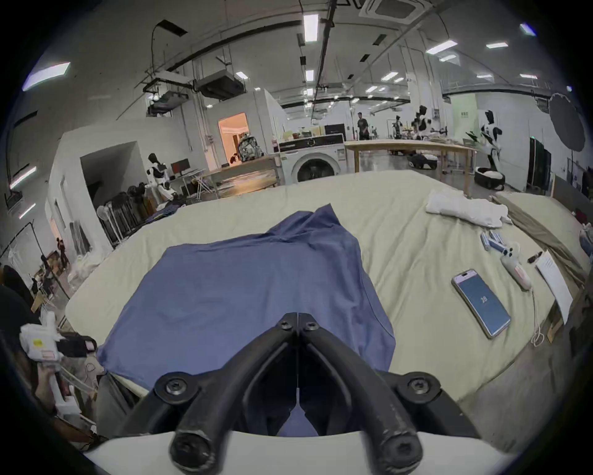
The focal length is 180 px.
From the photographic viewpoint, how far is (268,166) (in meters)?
1.667

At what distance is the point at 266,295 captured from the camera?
13.42 inches

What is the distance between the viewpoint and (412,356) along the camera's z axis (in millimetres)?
178

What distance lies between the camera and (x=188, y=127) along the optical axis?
184.30 inches

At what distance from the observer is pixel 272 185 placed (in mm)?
1863

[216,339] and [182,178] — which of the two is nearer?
[216,339]

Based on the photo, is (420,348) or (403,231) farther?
(403,231)

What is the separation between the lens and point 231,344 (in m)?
0.251

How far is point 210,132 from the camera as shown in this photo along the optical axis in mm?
5408

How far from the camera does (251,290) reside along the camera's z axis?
36.0cm

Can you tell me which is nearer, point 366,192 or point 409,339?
point 409,339

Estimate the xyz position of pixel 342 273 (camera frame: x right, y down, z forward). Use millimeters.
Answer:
(92, 72, 338)

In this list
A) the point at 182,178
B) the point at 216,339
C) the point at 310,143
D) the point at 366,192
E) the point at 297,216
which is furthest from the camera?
the point at 182,178

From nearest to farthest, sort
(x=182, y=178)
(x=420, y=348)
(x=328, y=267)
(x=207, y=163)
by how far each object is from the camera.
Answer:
(x=420, y=348) < (x=328, y=267) < (x=182, y=178) < (x=207, y=163)

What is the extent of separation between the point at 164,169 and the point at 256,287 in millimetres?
4300

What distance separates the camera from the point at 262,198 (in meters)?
0.911

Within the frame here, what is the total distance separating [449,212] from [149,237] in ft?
4.490

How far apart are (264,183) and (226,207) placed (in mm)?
1144

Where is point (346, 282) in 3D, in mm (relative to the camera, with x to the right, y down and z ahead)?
(94, 86, 319)

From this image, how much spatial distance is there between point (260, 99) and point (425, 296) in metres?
7.011

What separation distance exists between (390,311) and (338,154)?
1.493 metres

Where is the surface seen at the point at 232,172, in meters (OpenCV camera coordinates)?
(-0.661, -0.668, 1.648)

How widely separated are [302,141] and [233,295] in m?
1.445
